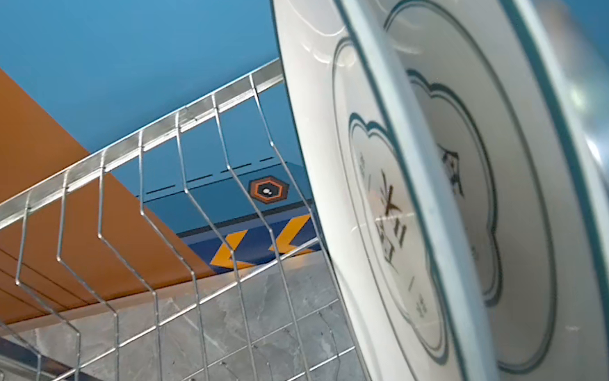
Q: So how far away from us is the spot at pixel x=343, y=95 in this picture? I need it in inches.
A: 5.9 in.
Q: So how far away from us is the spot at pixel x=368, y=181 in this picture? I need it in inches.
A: 6.1 in.
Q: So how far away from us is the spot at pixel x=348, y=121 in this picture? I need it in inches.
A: 6.1 in.
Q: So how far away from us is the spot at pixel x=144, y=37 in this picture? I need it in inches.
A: 14.4 in.
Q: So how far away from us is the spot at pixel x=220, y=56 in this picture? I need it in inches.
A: 14.9 in.
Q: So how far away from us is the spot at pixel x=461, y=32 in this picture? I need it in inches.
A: 4.1 in.
